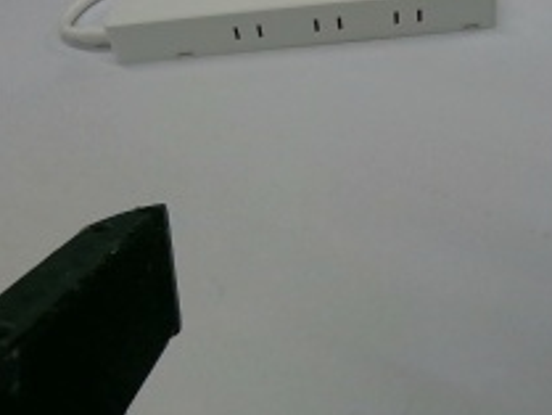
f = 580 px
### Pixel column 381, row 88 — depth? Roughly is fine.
~277 mm

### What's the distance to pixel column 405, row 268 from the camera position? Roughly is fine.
~198 mm

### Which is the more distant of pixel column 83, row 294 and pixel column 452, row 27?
pixel column 452, row 27

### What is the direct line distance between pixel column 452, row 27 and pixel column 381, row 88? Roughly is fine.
~66 mm

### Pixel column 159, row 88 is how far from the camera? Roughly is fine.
~314 mm

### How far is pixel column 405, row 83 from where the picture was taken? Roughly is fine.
~277 mm

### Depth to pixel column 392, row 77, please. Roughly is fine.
~283 mm

